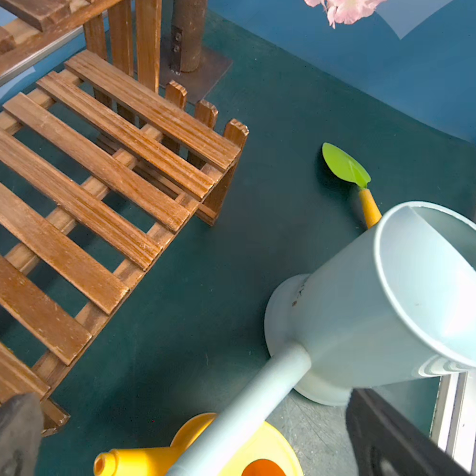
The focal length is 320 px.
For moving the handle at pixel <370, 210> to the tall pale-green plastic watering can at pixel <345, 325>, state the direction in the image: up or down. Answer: down
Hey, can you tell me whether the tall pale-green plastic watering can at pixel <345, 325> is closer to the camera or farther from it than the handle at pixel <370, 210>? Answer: closer
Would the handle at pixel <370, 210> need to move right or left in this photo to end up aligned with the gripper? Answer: left
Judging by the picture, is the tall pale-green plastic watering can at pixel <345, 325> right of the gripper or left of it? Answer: right
